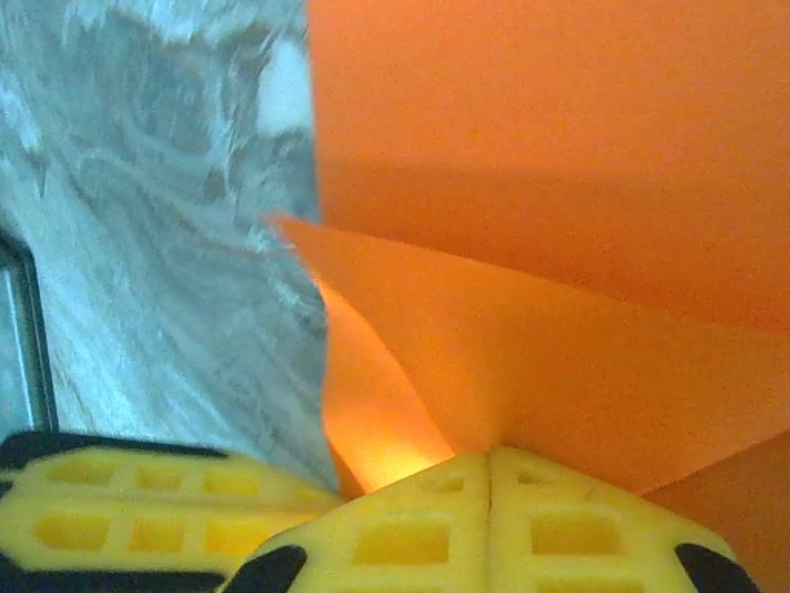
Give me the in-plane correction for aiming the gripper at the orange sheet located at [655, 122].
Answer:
right by 1.8 centimetres, up by 5.6 centimetres
